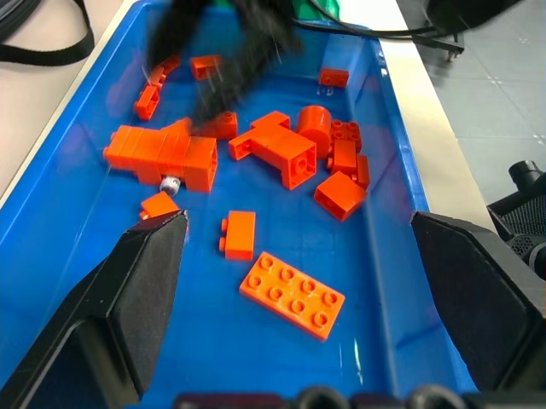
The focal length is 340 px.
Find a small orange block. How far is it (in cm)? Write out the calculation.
Pixel: (287, 291)
Edge pixels: (250, 272), (335, 319)
Apparent size = sqrt((335 - 250)^2 + (319 - 272)^2) = 97 px
Actual size ≈ 5.8 cm
Depth = focal length * actual size / apparent size = 340 * 5.8 / 97 = 20.3 cm
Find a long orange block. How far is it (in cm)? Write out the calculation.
Pixel: (338, 193)
Edge pixels: (324, 181), (355, 209)
Apparent size = sqrt((355 - 324)^2 + (209 - 181)^2) = 42 px
Actual size ≈ 3.1 cm
Depth = focal length * actual size / apparent size = 340 * 3.1 / 42 = 25.1 cm
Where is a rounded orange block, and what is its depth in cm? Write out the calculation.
Pixel: (316, 118)
Edge pixels: (296, 131), (330, 132)
Apparent size = sqrt((330 - 296)^2 + (132 - 131)^2) = 34 px
Actual size ≈ 2.7 cm
Depth = focal length * actual size / apparent size = 340 * 2.7 / 34 = 27.0 cm
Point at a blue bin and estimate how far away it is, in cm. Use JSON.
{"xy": [71, 206], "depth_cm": 20.8}
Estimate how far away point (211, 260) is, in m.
0.221
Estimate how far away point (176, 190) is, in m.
0.239
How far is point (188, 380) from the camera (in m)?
0.181
